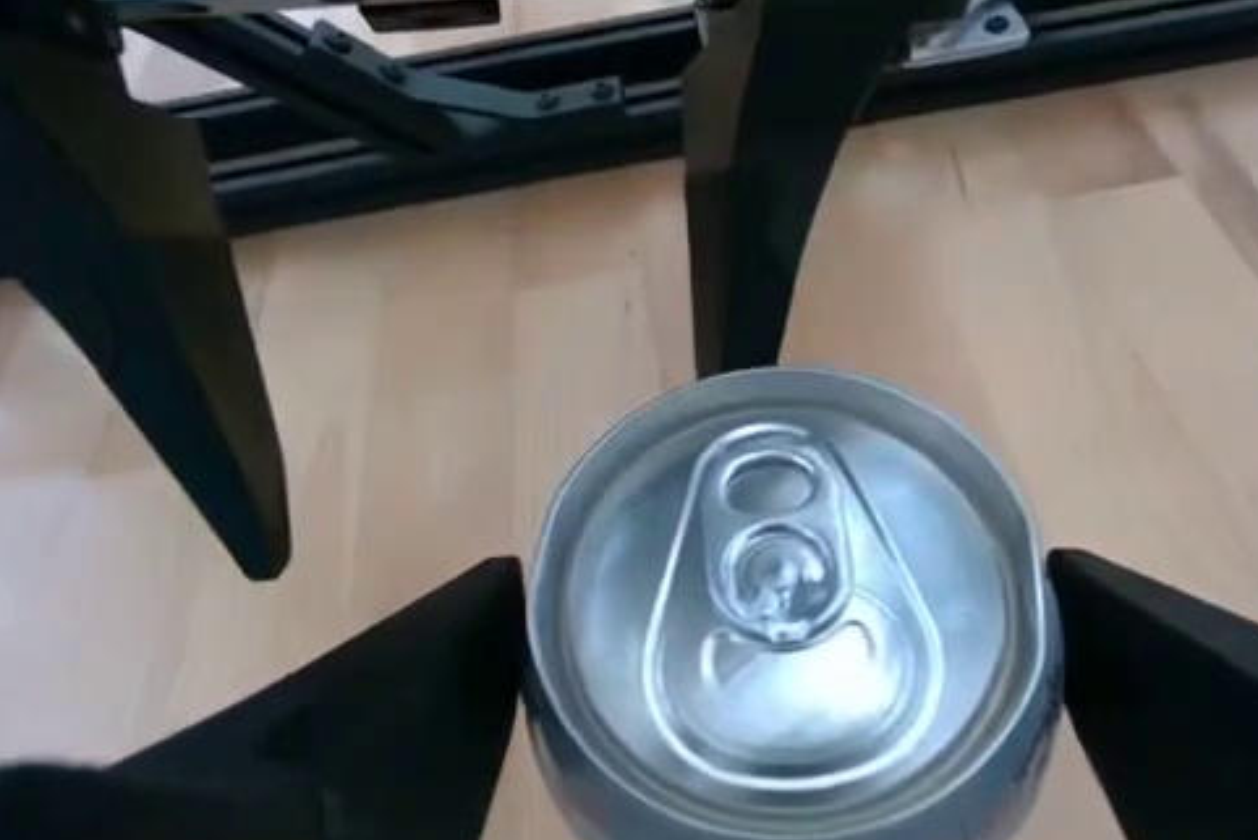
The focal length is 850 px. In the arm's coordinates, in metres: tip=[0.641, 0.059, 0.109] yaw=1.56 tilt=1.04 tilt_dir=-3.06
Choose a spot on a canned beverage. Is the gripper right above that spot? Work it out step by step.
Canned beverage: at (793, 694)
Going straight down, the gripper lands at: (790, 609)
Gap right in the image ≈ 0.000 m
Gap up in the image ≈ -0.018 m
Image right, in the arm's axes = (cos(yaw), sin(yaw)) = (cos(1.56), sin(1.56)) = (0.011, 1.000)
Image up, in the arm's axes = (-sin(yaw), cos(yaw)) = (-1.000, 0.011)
Move = gap right × image right + gap up × image up = 0.000 × (0.011, 1.000) + (-0.018) × (-1.000, 0.011) = (0.018, 0.000) m
Target = tip + move = (0.641, 0.059) + (0.018, 0.000) = (0.659, 0.059) m
Length of the move = √(0.018² + 0.000²) = 0.018 m
Lined up (within 0.02 m)? 0.018 < 0.02, so yes
